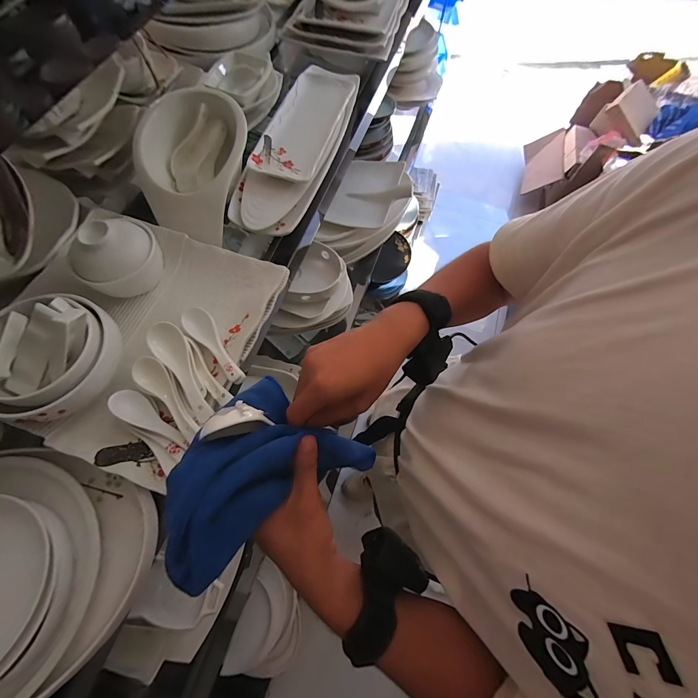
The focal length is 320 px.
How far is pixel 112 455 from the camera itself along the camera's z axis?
1.215 ft

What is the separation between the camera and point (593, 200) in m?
0.235

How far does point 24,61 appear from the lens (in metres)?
1.155

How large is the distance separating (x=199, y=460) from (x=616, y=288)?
0.945 feet

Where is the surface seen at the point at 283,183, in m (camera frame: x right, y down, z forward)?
(-0.117, -0.295, 0.571)

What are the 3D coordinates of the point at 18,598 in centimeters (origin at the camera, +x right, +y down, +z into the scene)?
(-39.2, 29.6, 38.0)

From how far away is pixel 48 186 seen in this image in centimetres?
53.4

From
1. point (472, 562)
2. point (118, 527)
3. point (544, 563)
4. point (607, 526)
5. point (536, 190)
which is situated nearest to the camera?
point (607, 526)

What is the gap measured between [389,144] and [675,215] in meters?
1.167

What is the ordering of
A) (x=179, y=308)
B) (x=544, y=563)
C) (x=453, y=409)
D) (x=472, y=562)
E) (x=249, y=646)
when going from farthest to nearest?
1. (x=249, y=646)
2. (x=179, y=308)
3. (x=453, y=409)
4. (x=472, y=562)
5. (x=544, y=563)

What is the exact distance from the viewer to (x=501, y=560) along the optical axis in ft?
0.730

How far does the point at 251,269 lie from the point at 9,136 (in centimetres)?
121.5

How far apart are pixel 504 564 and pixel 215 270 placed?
1.619ft

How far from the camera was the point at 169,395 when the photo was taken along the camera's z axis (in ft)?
1.257

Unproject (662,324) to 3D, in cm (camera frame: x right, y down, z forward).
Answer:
(16.1, -1.3, 16.5)

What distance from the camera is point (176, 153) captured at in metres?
0.562

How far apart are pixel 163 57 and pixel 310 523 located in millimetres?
899

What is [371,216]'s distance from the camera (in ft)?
2.944

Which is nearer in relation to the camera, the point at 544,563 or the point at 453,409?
the point at 544,563

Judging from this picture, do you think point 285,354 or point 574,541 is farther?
point 285,354

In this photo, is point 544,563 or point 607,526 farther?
point 544,563

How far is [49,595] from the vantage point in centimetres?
32.7

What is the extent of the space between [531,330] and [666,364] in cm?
9.0
